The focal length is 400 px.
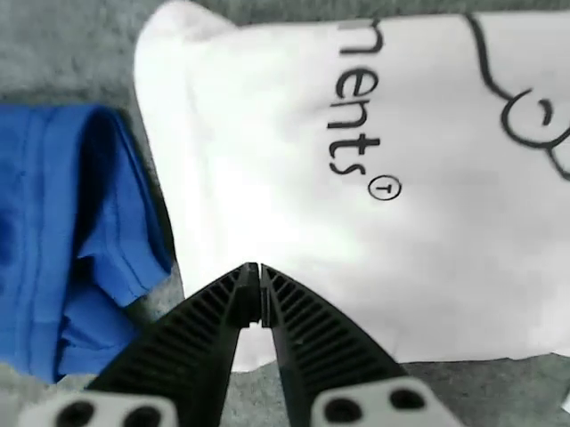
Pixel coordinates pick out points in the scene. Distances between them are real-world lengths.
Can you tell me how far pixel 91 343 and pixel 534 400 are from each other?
0.218 metres

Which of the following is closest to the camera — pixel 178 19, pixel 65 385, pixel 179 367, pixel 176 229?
pixel 179 367

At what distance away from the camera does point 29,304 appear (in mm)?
144

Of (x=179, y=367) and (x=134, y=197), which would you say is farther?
(x=134, y=197)

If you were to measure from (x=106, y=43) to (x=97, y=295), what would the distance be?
0.093 meters

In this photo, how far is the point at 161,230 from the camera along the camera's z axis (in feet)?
0.522

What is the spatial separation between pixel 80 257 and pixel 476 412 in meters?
0.207

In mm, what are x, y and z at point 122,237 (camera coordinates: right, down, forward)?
(-54, 10, 143)

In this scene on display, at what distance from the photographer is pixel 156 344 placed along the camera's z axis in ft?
0.300

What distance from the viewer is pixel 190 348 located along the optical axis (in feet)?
0.299

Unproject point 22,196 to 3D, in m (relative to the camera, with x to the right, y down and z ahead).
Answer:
(-0.080, -0.004, 0.129)

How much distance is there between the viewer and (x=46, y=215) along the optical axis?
13.2 centimetres

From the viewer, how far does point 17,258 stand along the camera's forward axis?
0.137 metres

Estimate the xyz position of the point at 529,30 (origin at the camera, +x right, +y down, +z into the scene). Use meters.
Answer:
(0.077, -0.054, 0.123)

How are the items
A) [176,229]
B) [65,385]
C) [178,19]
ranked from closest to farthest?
[178,19], [176,229], [65,385]

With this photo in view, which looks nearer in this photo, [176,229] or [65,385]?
[176,229]

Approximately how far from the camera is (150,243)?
0.146m

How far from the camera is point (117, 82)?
5.37 inches

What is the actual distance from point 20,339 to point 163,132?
94mm

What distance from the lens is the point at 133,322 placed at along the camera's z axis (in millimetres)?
178

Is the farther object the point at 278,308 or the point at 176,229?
the point at 176,229

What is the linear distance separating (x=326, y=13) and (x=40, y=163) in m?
0.101

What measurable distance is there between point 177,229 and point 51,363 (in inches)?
2.88
